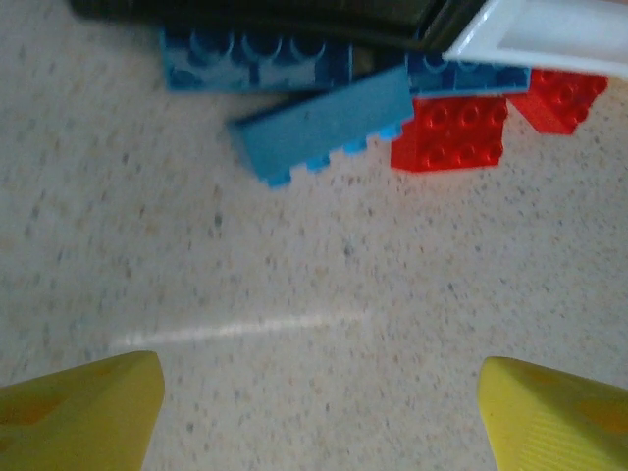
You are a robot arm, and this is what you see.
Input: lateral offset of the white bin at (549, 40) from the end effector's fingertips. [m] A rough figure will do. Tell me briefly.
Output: Looks like 0.09 m right.
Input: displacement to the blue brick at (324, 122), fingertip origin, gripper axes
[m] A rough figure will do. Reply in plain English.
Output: 0.00 m right, 0.05 m up and 0.07 m forward in the gripper frame.
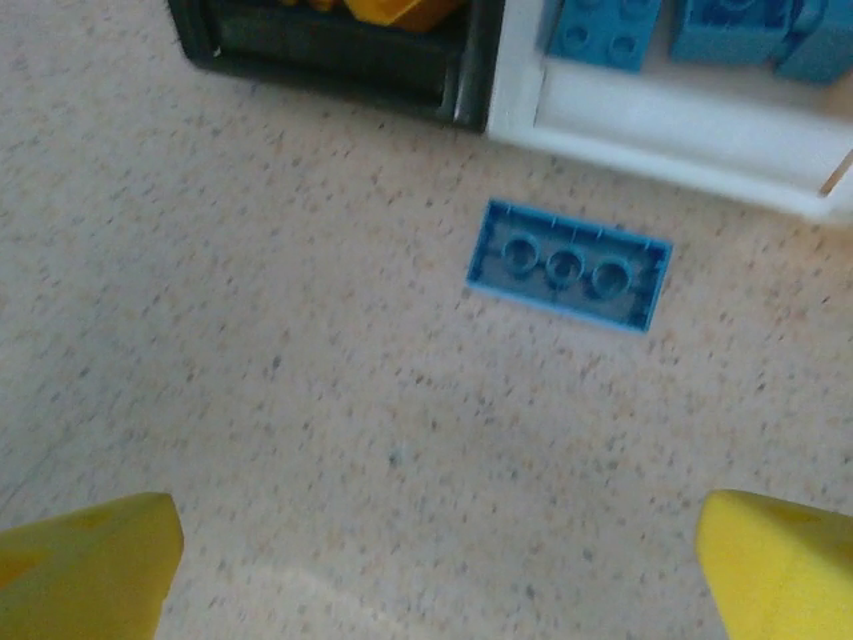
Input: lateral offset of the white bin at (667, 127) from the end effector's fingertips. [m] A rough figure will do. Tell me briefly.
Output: Looks like 0.07 m right.
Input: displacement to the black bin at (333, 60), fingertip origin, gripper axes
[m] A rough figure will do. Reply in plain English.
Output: 0.03 m left, 0.07 m up and 0.13 m forward in the gripper frame.
